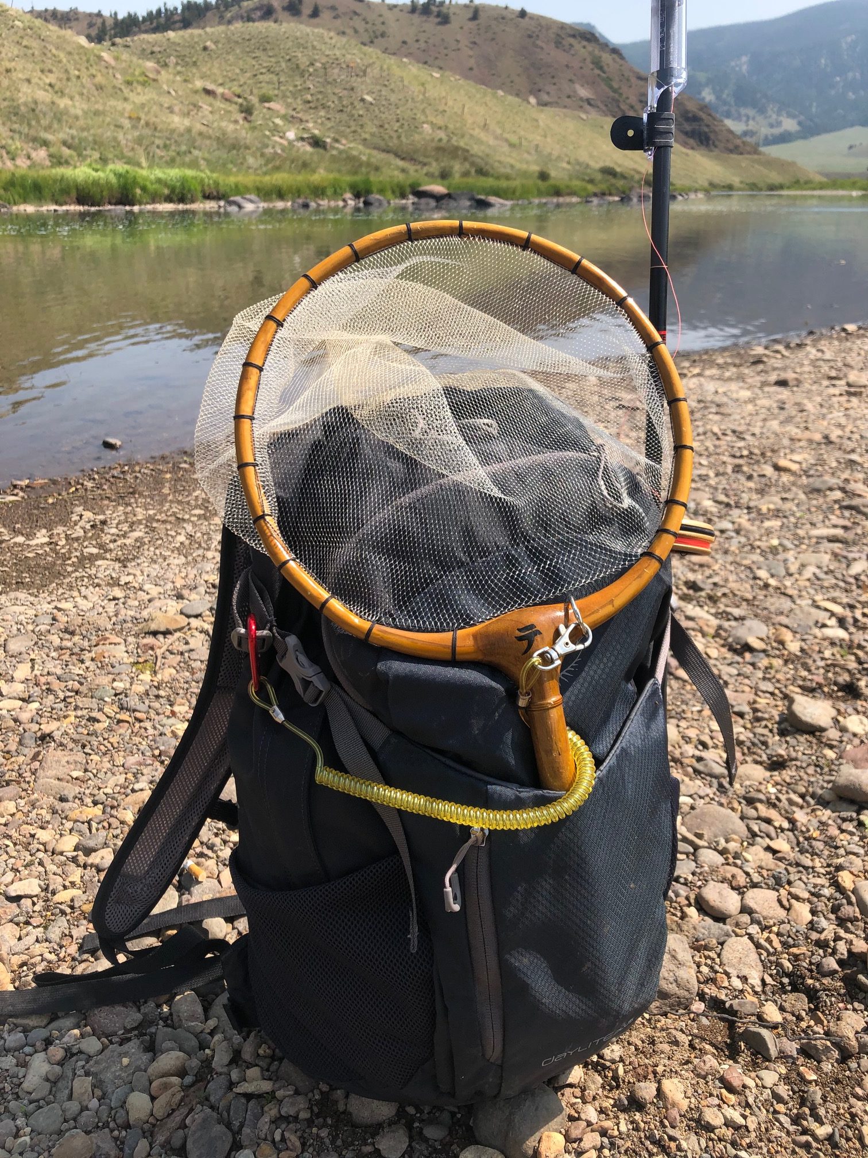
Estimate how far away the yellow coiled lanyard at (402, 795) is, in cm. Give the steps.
Edge pixels: (251, 699), (593, 756)
Physical span ≈ 19.8 cm
Span in pixels = √((593 − 251)² + (756 − 699)²) = 347 px
Focal length ≈ 1010 px
Distance = focal length × physical span / span in pixels = 1010 × 19.8 / 347 = 57.6 cm
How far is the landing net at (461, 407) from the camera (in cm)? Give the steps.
Edge pixels: (195, 431), (671, 431)
Physical span ≈ 33.7 cm
Span in pixels = 671 − 195 = 476 px
Distance = focal length × physical span / span in pixels = 1010 × 33.7 / 476 = 71.5 cm
